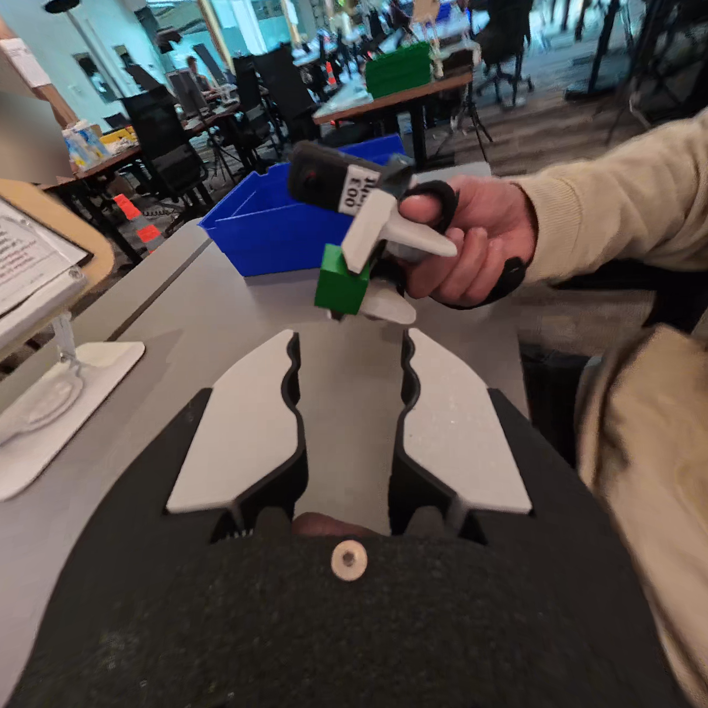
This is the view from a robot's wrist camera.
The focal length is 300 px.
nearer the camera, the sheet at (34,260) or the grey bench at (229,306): The sheet.
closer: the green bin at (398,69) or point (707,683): Point (707,683).
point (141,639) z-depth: 0.04 m.
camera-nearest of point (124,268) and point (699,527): Point (699,527).
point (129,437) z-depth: 0.33 m.
